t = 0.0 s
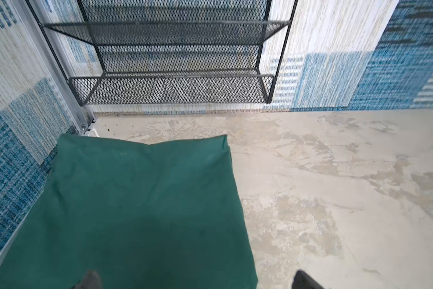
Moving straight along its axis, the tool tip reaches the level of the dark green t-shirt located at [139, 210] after 0.148 m.
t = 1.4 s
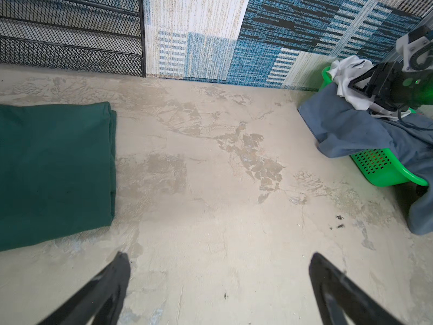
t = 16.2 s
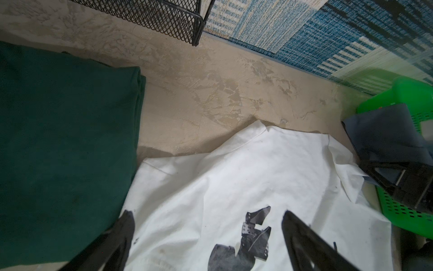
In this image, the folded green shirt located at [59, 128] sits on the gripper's left.
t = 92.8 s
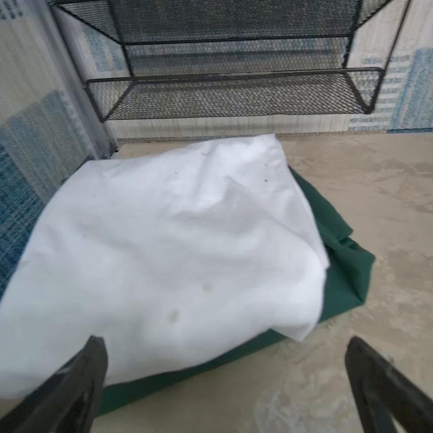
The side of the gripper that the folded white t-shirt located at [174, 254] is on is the left.
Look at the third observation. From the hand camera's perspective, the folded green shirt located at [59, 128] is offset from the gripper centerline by 0.010 m up.
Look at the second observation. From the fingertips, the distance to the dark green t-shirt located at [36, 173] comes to 0.325 m.
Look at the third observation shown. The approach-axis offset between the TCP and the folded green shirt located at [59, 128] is 0.100 m.
